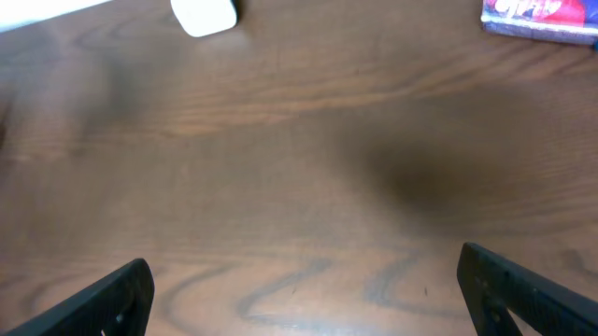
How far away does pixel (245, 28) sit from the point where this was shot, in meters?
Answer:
0.475 m
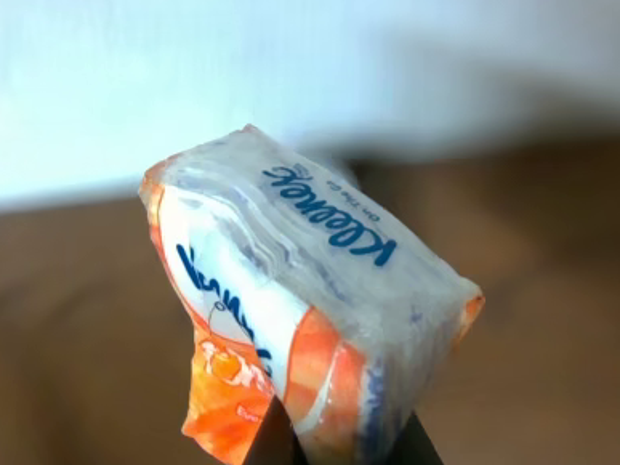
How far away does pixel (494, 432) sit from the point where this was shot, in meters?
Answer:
0.252 m
